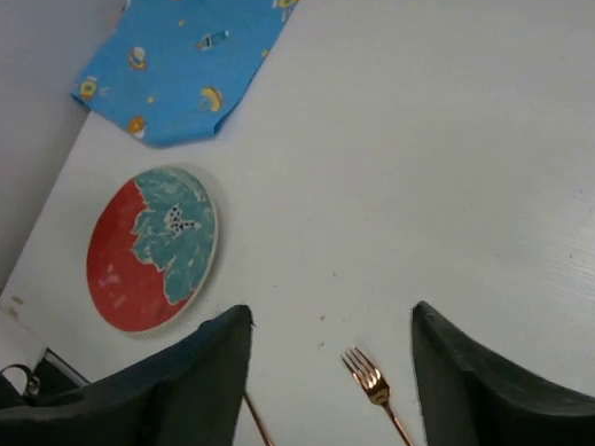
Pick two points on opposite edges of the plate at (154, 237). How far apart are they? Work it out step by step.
Real span ~ 20.8 cm
Edges: (113, 325), (189, 173)
Span in pixels = sqrt((189 - 113)**2 + (325 - 173)**2) = 170 px
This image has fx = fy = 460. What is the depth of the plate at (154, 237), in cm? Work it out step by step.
Depth = focal length * real span / span in pixels = 460 * 20.8 / 170 = 56.3 cm
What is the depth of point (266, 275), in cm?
50.9
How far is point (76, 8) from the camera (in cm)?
67.1
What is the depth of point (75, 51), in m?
0.692
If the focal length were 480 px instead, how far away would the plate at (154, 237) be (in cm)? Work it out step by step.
Depth = focal length * real span / span in pixels = 480 * 20.8 / 170 = 58.7 cm
